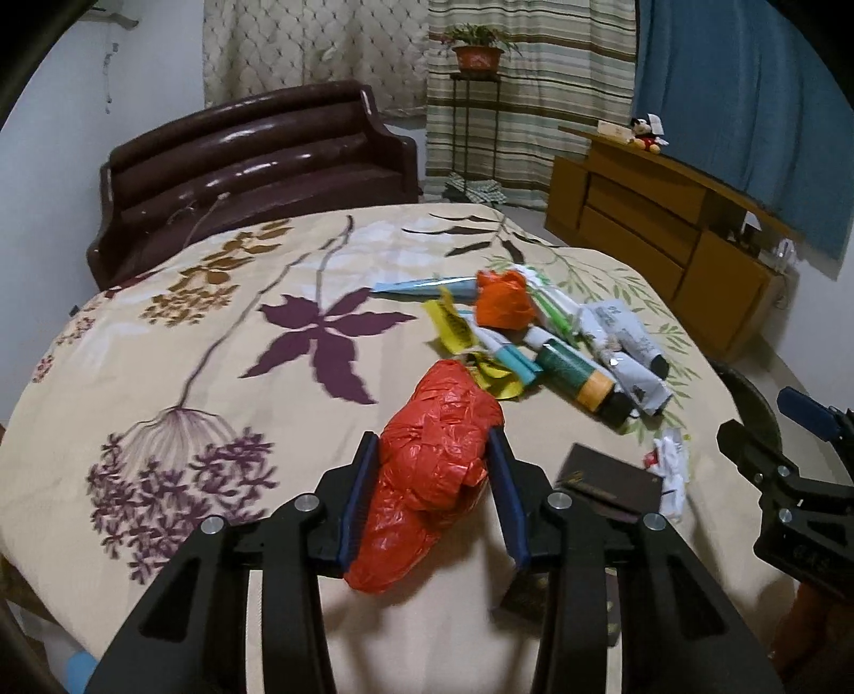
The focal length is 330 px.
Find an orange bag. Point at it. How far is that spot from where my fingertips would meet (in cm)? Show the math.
Where the fingertips would meet: pixel (431, 444), depth ≈ 13.1 cm
Orange bag: pixel (501, 298), depth ≈ 21.4 cm
Forward = object depth - fingertip depth = 21.4 - 13.1 = 8.3 cm
Right of the fingertips ≈ 4.7 cm
Down from the fingertips ≈ -7.5 cm
Straight-line distance = √(forward² + right² + down²) = √(8.3² + 4.7² + (-7.5)²) = 12.1 cm
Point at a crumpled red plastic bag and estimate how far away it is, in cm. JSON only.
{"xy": [432, 474], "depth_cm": 10.0}
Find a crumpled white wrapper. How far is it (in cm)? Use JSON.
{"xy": [669, 470], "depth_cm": 13.5}
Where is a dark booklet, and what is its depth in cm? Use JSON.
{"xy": [609, 480], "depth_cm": 13.0}
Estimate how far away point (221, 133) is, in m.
1.33
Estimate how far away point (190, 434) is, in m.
0.16
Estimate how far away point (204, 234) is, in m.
1.18
